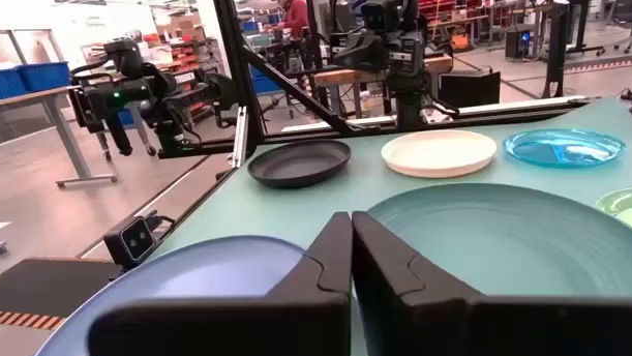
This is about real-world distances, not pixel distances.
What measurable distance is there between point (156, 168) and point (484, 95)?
293.1 cm

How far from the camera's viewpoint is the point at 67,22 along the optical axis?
3.97 metres

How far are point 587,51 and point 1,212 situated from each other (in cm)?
644.1

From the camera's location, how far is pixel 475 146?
0.58 meters

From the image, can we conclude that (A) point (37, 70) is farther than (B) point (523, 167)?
Yes

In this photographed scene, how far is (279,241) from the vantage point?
387 millimetres

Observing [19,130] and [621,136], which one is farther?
[19,130]

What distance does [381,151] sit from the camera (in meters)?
0.59

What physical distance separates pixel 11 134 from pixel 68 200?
179.3cm

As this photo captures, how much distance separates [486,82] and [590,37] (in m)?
3.43

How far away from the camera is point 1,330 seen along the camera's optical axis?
0.36m

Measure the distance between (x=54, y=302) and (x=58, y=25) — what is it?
4835 mm

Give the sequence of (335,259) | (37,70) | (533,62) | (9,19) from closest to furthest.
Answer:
(335,259) → (37,70) → (9,19) → (533,62)

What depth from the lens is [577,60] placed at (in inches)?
156.95

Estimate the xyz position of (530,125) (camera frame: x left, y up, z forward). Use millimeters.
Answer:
(-408, 100, 641)

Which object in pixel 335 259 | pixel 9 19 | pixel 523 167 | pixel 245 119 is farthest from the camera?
pixel 9 19

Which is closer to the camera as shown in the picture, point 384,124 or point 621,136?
point 621,136

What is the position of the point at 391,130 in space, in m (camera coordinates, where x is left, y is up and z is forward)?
(-0.162, 0.101, 0.730)

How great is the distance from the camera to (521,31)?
4432 millimetres

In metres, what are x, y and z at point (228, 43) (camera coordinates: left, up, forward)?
(0.187, 0.284, 0.716)

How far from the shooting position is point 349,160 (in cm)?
63.1

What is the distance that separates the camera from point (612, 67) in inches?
151.55

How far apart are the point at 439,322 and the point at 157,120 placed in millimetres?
889
